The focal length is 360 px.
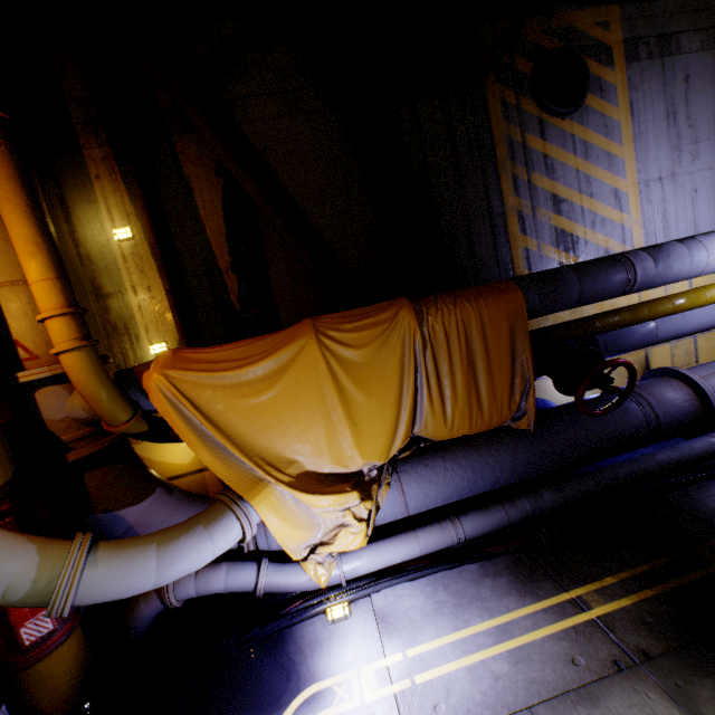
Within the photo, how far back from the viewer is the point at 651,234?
207 inches

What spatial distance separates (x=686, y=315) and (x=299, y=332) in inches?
197

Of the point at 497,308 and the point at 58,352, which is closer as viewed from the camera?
the point at 58,352

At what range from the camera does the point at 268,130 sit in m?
4.29

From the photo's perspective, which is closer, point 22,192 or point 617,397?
point 22,192

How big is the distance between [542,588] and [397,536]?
1241 mm

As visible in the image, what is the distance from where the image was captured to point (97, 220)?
4.12 metres

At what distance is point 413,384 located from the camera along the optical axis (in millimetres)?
3570

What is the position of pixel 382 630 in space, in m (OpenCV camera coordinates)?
(0.20, 2.17, 2.83)

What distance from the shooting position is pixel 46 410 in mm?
3104

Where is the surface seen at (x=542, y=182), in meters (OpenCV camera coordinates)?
(2.53, -2.40, 4.90)

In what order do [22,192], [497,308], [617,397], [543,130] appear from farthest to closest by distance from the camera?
1. [543,130]
2. [617,397]
3. [497,308]
4. [22,192]

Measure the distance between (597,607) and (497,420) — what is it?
1749mm

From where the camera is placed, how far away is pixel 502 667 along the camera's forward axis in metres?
2.38

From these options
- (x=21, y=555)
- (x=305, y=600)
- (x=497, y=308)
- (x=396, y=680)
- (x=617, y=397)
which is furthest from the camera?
(x=617, y=397)

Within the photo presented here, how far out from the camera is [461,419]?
3.85 meters

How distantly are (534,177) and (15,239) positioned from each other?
5.65 meters

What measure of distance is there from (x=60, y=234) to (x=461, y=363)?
4713 mm

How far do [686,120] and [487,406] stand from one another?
17.4ft

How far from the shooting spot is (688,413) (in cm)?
415

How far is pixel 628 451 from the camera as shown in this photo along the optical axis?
4.19 metres

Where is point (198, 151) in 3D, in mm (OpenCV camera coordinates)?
(-1870, -2421, 4199)

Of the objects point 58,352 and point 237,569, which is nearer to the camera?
point 58,352
